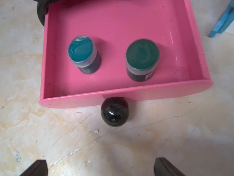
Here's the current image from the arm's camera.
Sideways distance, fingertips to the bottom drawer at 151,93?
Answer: right: 2 inches
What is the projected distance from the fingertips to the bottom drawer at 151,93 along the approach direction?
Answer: roughly 2 inches
